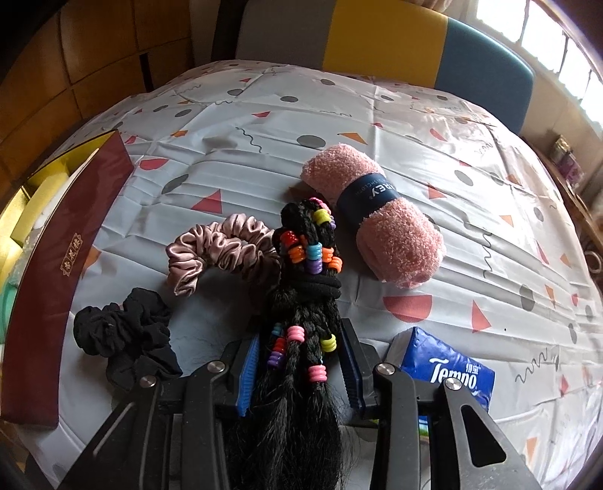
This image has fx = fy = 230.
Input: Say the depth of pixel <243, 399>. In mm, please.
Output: 67
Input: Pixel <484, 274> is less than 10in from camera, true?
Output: yep
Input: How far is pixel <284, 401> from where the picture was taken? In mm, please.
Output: 75
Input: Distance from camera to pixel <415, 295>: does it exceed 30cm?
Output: nope
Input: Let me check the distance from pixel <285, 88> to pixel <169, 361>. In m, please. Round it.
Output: 0.44
